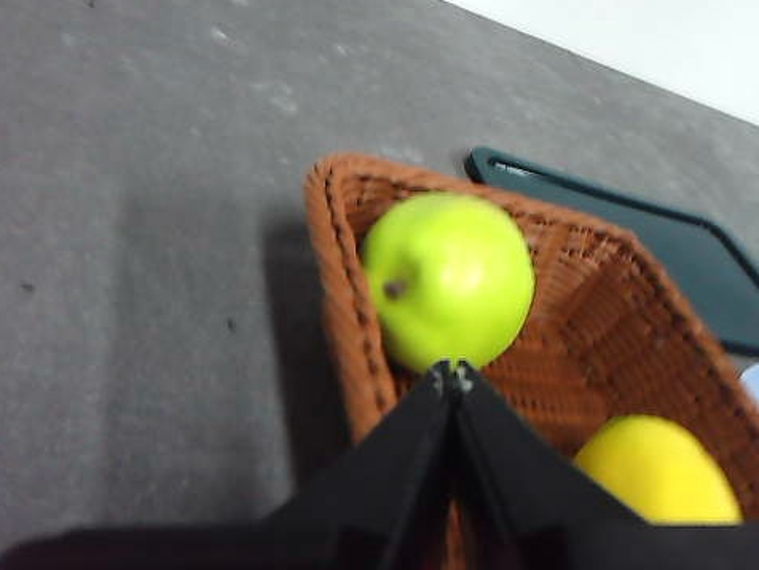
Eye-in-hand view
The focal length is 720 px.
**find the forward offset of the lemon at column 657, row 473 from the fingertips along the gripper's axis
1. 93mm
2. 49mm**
1.

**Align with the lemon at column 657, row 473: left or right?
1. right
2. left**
1.

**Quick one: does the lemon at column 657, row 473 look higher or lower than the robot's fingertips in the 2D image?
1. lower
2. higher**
1.

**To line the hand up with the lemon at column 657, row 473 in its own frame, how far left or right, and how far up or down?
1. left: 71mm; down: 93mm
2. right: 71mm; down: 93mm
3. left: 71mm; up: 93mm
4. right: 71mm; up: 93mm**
2.

